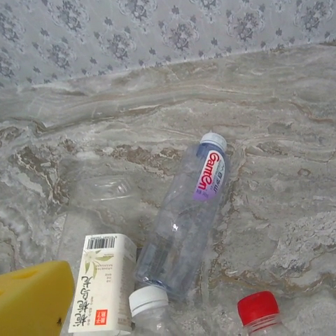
Prompt: Need the left-right offset of the white-labelled bottle located at x=103, y=280 wrt the fingertips. I need it in mm. Roughly is fine. Answer in JSON. Use signs: + is right.
Response: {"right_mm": -85}

Prompt: Need to know: does aligning with the red cap located at x=258, y=308 require a leftward move of the jaws? Answer in JSON.
Response: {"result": false}

Prompt: Which way, and how far, should the hand shift sideways to be centered on the purple-red label located at x=210, y=174, in mm? Roughly is fine. Answer in JSON. Positive means right.
Response: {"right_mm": 8}

